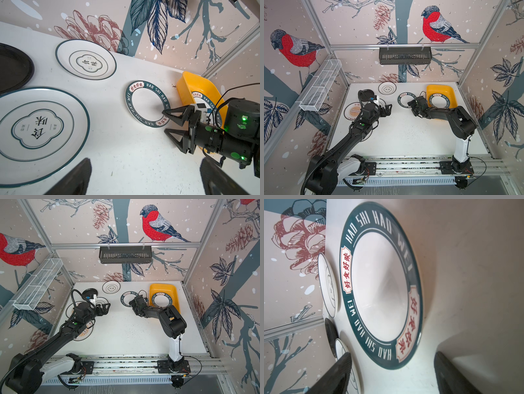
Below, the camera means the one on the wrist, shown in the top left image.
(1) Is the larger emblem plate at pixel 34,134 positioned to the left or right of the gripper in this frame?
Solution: left
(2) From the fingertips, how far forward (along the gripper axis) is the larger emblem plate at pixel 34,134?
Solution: about 10.9 centimeters
